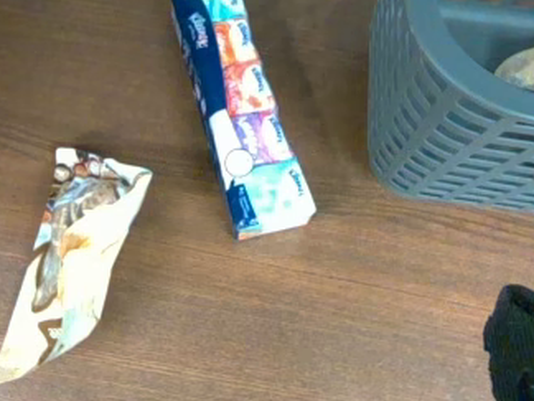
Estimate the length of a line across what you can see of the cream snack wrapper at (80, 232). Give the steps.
Physical size ~ 18.2 cm
Edge pixels: (35, 367), (105, 159)
Apparent size = sqrt((105 - 35)**2 + (367 - 159)**2) = 219 px
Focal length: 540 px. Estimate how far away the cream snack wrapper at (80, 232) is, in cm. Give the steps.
Depth = focal length * physical size / apparent size = 540 * 18.2 / 219 = 44.9 cm
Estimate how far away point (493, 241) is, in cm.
51.9
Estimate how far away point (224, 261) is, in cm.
50.8
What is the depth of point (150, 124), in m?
0.57
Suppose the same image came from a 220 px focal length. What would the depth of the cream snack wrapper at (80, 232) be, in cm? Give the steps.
Depth = focal length * physical size / apparent size = 220 * 18.2 / 219 = 18.3 cm
